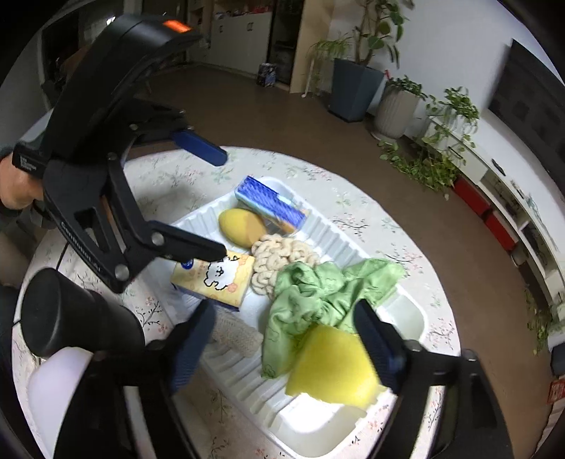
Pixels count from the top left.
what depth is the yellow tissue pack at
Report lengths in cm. I'd estimate 19.2 centimeters.
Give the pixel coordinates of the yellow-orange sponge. (x=240, y=222)
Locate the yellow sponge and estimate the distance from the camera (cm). (x=332, y=367), 13.4 centimeters
